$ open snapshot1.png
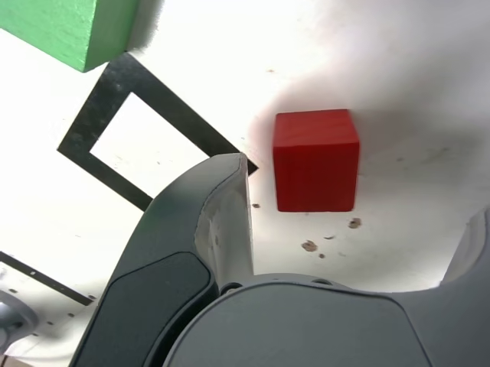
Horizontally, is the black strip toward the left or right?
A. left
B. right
A
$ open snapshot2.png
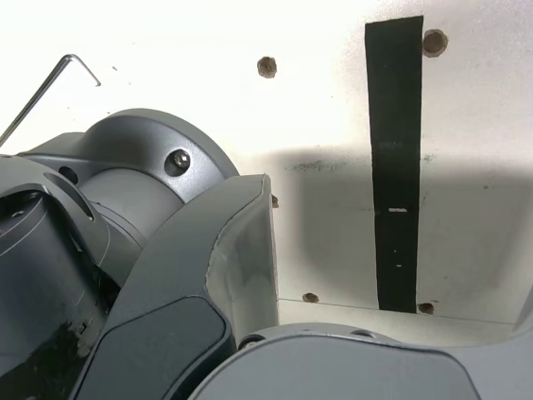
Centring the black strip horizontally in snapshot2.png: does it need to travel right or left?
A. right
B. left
B
